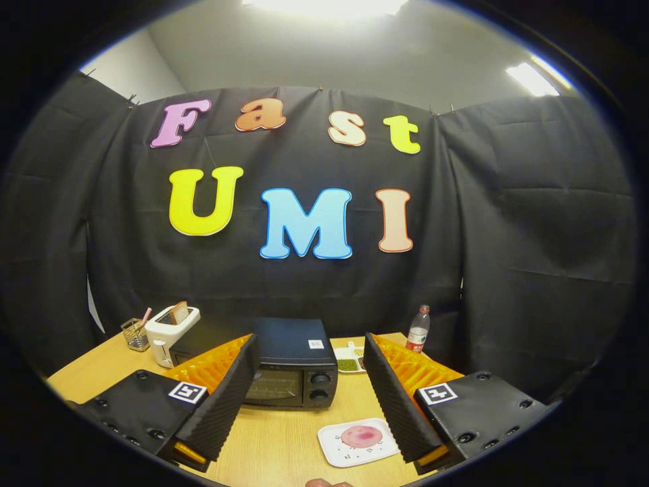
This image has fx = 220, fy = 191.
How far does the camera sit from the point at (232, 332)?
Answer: Its depth is about 426 millimetres.
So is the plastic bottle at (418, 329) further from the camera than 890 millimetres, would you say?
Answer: no
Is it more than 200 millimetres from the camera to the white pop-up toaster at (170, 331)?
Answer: yes
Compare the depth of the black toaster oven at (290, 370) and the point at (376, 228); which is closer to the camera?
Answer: Looks like the black toaster oven at (290, 370).
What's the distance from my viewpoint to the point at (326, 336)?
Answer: Depth: 453 millimetres.
